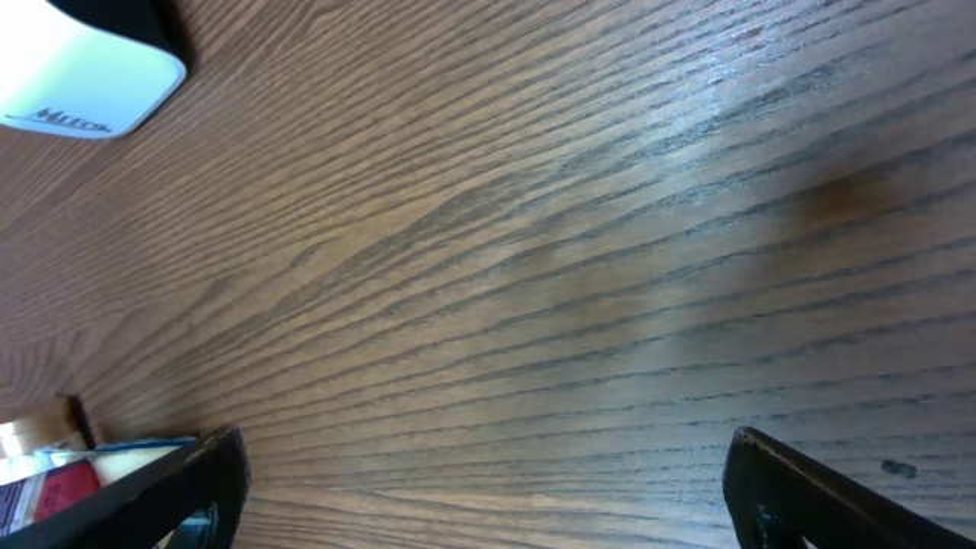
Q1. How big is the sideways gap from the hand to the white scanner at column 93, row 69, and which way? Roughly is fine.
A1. left: 17 centimetres

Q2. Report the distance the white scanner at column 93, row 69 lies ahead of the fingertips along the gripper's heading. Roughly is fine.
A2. 15 centimetres

